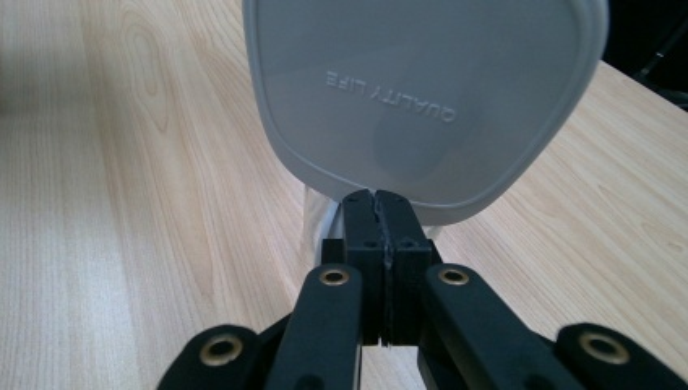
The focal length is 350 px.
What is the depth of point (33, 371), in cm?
16.3
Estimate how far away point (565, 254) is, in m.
0.237
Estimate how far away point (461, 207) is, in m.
0.101
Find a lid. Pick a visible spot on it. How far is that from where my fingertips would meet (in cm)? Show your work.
Where the fingertips would meet: at (371, 215), depth ~ 11.2 cm
Lid: at (419, 93), depth ~ 8.3 cm
Forward = object depth - fingertip depth = 8.3 - 11.2 = -2.9 cm
Right of the fingertips ~ 0.9 cm
Down from the fingertips ~ -3.0 cm
Total distance = sqrt(forward**2 + right**2 + down**2) = sqrt((-2.9)**2 + 0.9**2 + (-3.0)**2) = 4.3 cm
